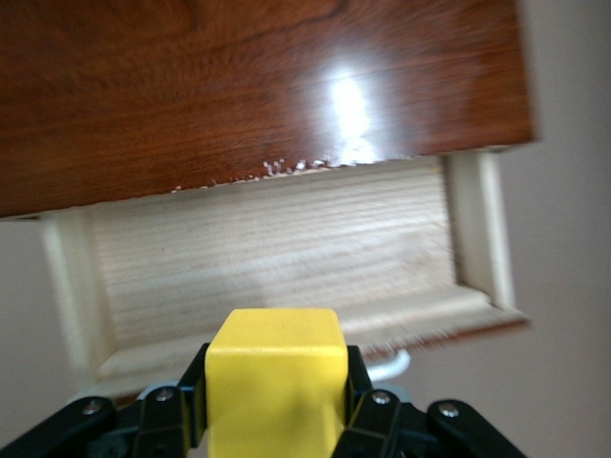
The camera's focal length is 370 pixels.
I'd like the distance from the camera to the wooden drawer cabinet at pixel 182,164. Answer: 21.9cm
